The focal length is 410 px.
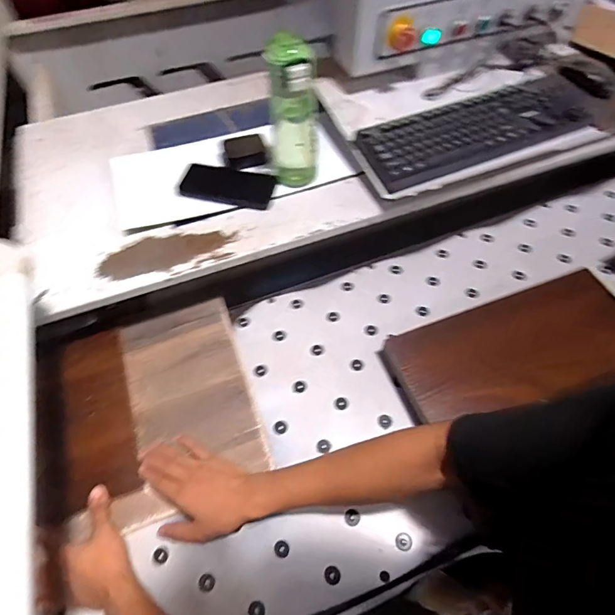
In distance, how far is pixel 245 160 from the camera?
0.767 meters

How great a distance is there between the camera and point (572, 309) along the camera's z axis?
623 millimetres

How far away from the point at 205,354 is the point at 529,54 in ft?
2.667

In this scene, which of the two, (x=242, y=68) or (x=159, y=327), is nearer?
(x=159, y=327)

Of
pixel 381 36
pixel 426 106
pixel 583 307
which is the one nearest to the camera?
pixel 583 307

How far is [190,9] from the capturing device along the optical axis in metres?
1.062

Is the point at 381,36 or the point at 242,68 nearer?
the point at 381,36

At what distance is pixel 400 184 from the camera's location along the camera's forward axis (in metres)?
0.673

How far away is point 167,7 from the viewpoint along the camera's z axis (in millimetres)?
1030

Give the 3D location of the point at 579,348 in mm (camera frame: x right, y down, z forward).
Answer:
(398, 60, 600)

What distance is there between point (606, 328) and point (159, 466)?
0.674m

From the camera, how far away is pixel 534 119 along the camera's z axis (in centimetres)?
70.3

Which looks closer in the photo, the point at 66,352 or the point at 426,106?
the point at 66,352

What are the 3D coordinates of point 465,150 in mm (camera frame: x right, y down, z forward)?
(268, -265, 693)

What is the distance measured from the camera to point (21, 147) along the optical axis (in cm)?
82.3

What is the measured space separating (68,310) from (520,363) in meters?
0.679

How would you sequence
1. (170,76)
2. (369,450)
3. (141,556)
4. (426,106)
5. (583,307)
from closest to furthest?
(369,450)
(141,556)
(583,307)
(426,106)
(170,76)

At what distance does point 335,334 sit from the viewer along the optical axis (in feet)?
2.333

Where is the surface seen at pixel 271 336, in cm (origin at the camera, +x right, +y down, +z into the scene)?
(-6.3, 5.1, 71.1)

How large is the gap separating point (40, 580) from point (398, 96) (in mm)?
956

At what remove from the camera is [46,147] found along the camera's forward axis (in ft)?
2.728

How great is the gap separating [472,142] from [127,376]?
700mm

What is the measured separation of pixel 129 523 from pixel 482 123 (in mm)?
837
